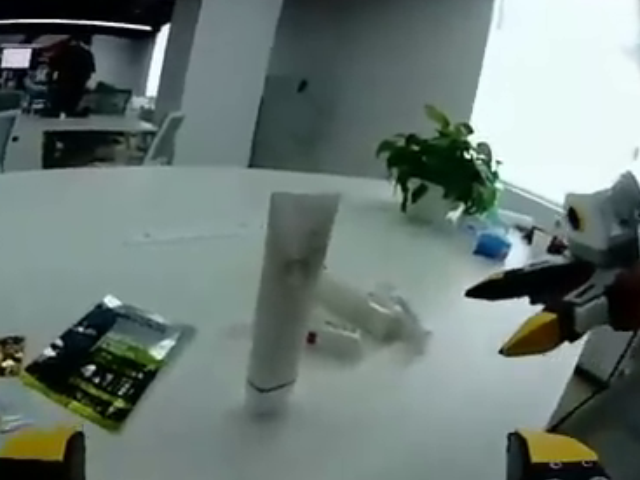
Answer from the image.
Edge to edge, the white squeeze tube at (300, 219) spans 0.039 metres.
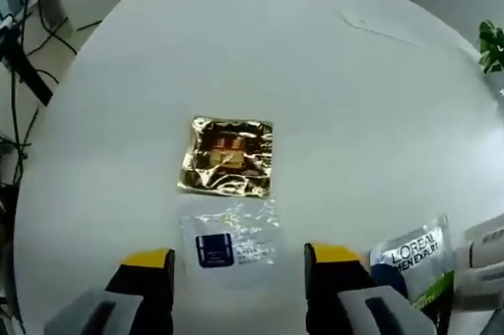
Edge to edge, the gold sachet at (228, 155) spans 0.063 metres.
